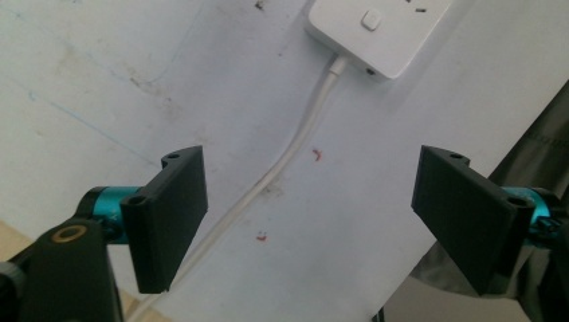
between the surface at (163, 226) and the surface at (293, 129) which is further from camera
The surface at (293, 129).
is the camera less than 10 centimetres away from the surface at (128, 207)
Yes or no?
Yes.
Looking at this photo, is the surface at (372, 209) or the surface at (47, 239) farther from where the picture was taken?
The surface at (372, 209).
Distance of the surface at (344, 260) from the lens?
Roughly 28.2 centimetres.
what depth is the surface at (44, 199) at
Roughly 27.1 centimetres.
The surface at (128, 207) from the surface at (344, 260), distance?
Roughly 24.8 centimetres.
